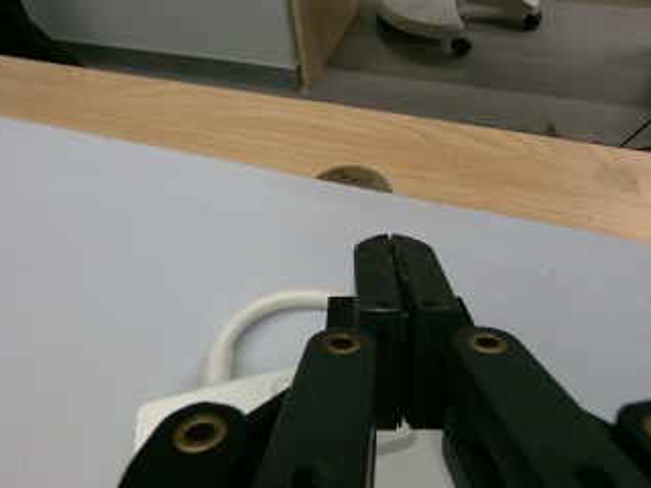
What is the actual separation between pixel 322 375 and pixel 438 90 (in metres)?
1.52

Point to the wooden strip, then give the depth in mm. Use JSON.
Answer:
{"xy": [531, 173], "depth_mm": 256}

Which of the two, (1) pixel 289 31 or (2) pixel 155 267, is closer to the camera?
(2) pixel 155 267

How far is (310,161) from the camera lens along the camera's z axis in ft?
0.92

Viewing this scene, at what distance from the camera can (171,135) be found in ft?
1.01

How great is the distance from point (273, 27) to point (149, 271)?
1329mm

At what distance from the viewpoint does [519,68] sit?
148.7cm

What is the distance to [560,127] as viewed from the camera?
1270mm

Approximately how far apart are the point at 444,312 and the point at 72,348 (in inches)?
6.50

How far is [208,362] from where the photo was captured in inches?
6.37

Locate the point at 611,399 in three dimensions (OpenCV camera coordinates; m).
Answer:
(0.101, 0.055, 0.149)

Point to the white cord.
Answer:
(257, 308)

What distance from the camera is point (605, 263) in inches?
7.34

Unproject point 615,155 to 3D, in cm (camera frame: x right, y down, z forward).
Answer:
(17.9, -5.5, 26.1)

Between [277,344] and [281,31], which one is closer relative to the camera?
[277,344]

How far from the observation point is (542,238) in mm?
198

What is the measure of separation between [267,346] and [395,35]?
1775 mm

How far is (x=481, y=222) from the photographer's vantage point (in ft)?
0.68

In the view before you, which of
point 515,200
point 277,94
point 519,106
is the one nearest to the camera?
point 515,200
